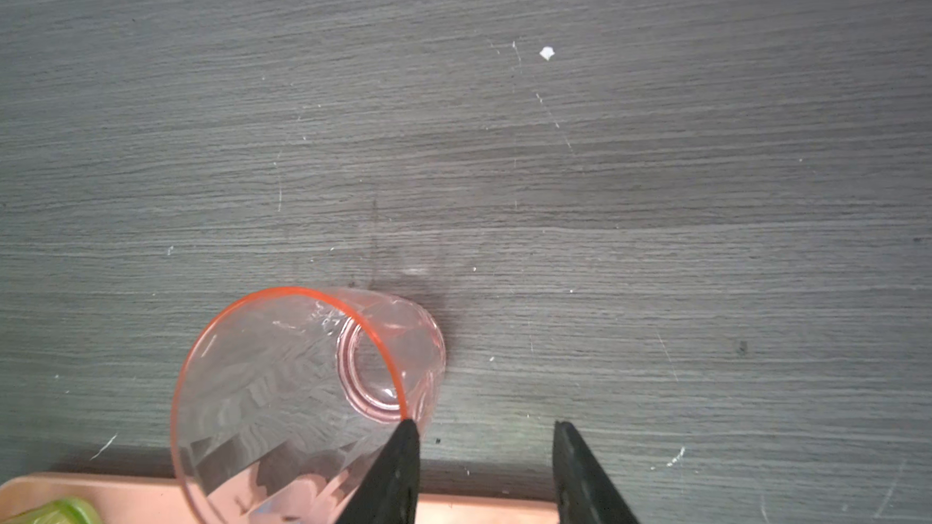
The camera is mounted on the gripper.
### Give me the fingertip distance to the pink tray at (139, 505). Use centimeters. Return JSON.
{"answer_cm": 26.5}

